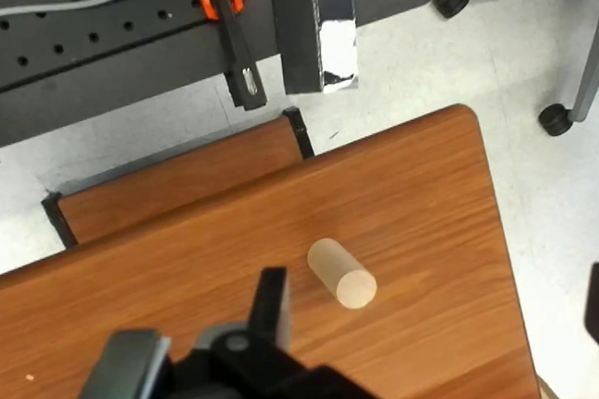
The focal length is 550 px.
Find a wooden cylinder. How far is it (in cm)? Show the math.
Pixel: (348, 279)
Edges: (327, 287), (355, 259)
Apparent size = √((355 − 327)² + (287 − 259)²) = 40 px
Real size ≈ 3.0 cm
Distance from the camera = focal length × real size / apparent size = 550 × 3.0 / 40 = 41.2 cm
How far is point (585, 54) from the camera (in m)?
1.284
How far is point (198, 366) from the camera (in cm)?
11.2
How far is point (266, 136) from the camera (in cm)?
111.5
